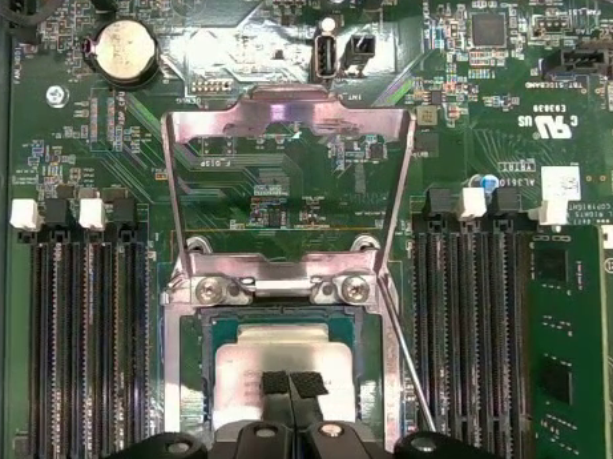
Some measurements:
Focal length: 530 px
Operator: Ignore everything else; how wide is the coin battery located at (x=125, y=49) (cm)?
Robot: Somewhere near 2.2 cm.
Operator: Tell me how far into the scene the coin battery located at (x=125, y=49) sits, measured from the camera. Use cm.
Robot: Depth: 17.2 cm.
